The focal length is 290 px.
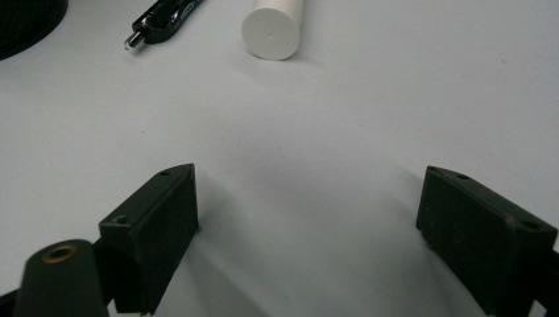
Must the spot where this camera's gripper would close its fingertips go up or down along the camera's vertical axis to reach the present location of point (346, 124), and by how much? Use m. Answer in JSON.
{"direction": "up", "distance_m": 0.023}

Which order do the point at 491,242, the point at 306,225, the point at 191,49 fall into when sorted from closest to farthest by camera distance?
the point at 491,242
the point at 306,225
the point at 191,49

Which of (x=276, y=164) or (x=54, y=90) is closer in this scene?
(x=276, y=164)

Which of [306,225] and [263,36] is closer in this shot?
[306,225]

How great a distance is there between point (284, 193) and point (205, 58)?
0.276 feet

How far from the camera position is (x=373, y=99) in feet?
0.418

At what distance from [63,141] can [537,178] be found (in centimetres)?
18.1

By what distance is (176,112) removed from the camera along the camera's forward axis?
0.409ft

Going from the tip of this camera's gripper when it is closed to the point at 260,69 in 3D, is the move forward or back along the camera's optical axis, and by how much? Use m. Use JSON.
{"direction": "forward", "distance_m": 0.024}

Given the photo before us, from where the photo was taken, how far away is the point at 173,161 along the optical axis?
10.4 centimetres

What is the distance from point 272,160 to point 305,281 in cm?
4.2

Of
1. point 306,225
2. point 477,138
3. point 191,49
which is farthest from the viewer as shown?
point 191,49

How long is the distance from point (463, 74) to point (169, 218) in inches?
5.58

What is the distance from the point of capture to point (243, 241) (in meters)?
0.091

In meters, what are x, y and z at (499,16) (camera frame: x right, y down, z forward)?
(0.120, -0.078, 0.155)

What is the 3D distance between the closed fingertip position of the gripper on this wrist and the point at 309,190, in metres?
0.015

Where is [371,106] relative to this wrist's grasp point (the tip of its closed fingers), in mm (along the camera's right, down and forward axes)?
(32, -31, 13)

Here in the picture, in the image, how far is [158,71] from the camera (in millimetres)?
137

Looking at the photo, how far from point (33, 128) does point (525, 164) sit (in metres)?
0.193

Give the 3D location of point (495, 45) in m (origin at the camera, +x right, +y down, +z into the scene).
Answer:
(0.110, -0.058, 0.144)

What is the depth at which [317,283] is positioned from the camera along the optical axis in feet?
0.298

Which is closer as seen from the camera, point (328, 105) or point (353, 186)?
point (353, 186)

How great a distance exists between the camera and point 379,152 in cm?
11.3

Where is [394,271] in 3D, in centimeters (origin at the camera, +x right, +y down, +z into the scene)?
(3.7, 3.5, 9.0)

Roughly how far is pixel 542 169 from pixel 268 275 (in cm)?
11.2

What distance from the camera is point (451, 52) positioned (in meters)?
0.142

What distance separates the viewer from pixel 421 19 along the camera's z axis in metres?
0.155
